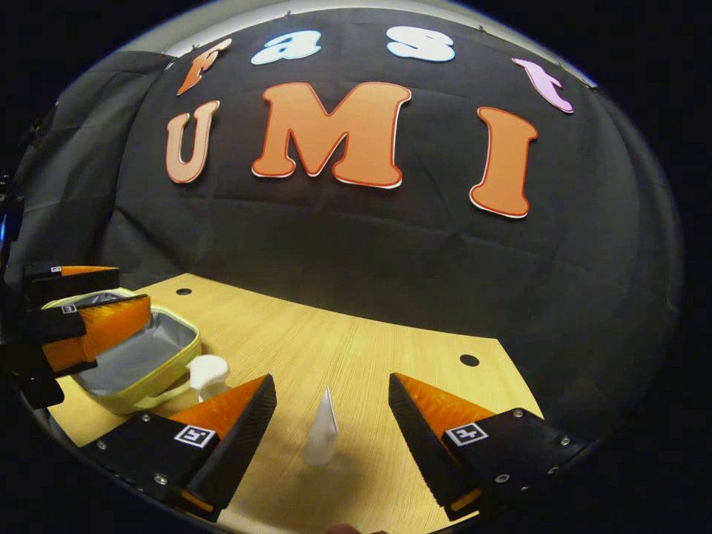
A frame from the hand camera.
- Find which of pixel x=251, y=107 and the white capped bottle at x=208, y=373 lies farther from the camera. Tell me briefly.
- That would be pixel x=251, y=107.
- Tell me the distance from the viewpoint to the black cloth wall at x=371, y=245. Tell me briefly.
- It's 21.3 inches away.
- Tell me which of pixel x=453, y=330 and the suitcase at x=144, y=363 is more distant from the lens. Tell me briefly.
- That's pixel x=453, y=330.
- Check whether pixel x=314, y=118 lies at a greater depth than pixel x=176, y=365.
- yep
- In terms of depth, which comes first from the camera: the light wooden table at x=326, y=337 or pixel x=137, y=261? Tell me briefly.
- The light wooden table at x=326, y=337, it seems.
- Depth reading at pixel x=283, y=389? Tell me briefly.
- Approximately 13.5 inches.
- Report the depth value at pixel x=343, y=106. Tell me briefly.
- I'd estimate 16.4 inches.
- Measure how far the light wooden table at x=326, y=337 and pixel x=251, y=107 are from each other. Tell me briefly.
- They're about 27.3 inches apart.
